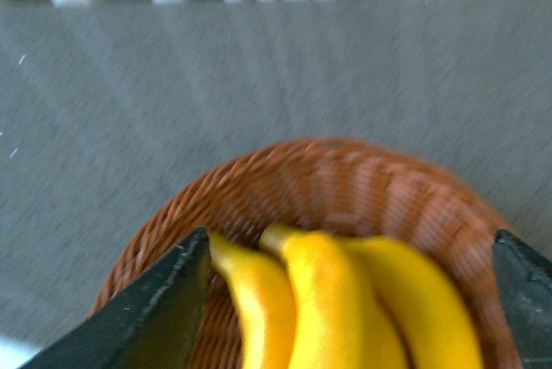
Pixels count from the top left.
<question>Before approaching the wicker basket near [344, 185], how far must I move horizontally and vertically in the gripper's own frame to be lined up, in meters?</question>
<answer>right by 0.009; down by 0.089</answer>
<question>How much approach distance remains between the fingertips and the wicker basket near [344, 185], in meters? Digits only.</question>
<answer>0.150</answer>
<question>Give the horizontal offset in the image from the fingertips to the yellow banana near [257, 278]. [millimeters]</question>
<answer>left by 43</answer>
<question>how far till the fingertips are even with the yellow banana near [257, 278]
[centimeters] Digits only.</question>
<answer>9.1</answer>
